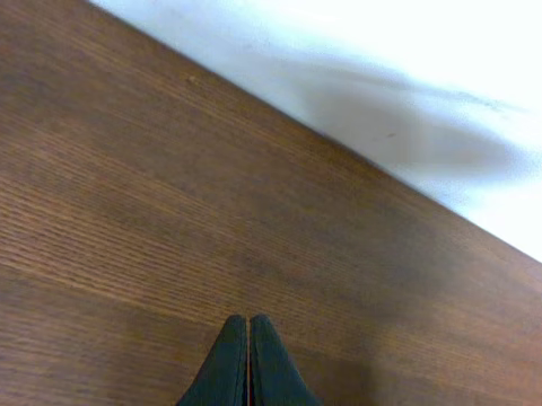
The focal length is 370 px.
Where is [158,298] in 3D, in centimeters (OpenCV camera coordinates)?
(-5.8, 4.9, 18.6)

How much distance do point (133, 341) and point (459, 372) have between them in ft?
0.844

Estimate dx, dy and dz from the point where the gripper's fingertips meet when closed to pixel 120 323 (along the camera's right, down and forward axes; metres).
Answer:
(-0.067, 0.025, 0.079)

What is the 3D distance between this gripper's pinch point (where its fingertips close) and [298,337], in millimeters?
141

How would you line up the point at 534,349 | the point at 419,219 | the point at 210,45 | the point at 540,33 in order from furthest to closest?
the point at 534,349, the point at 419,219, the point at 210,45, the point at 540,33

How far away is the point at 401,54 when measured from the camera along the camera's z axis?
0.196 m

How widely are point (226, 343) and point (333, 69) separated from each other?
18.2cm

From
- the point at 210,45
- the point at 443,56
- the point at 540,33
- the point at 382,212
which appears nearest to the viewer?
the point at 540,33

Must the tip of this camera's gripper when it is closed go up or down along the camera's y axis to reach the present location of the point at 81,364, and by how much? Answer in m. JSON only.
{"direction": "down", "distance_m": 0.040}

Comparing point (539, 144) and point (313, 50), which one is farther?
point (539, 144)

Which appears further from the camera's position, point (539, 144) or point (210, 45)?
point (539, 144)

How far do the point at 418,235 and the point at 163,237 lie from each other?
21.4 cm

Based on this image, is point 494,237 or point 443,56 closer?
point 443,56

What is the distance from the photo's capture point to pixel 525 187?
28.8cm

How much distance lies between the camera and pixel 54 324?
6.26 inches

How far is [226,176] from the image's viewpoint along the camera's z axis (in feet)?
0.738

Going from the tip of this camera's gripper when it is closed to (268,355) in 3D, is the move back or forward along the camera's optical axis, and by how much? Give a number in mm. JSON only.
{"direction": "back", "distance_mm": 25}

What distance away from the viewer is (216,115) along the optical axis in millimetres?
232

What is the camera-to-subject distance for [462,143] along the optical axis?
25.5 centimetres

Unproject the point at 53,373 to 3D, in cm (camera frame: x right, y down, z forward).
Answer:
(-9.5, 7.5, 15.5)

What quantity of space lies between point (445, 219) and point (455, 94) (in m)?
0.154

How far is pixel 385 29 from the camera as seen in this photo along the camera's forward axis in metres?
0.184

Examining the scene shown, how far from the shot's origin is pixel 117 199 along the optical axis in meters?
0.187

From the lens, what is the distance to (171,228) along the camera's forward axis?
0.198m

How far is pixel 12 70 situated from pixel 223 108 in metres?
0.115

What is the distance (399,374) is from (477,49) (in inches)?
8.35

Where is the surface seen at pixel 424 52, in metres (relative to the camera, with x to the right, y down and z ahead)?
(0.078, -0.077, 0.191)
